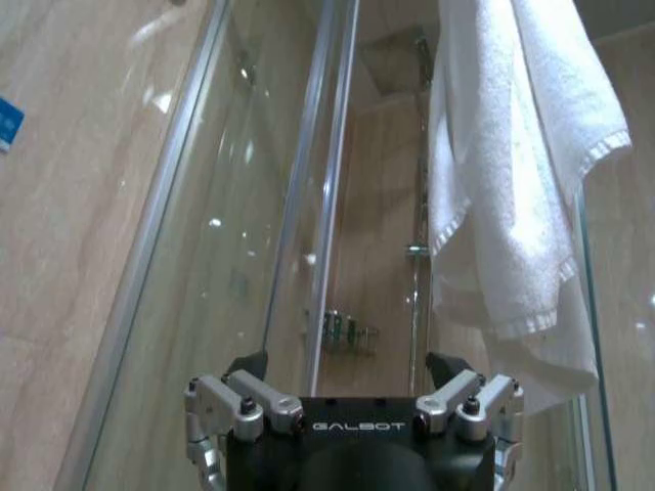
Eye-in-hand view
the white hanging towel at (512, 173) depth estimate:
41.0 cm.
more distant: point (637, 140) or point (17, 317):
Point (637, 140).
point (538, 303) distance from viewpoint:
37.5 cm.
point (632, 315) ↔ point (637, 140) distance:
46.5 cm.
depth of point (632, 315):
98.8 cm.
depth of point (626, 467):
89.5 cm.
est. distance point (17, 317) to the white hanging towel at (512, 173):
77.0 cm.
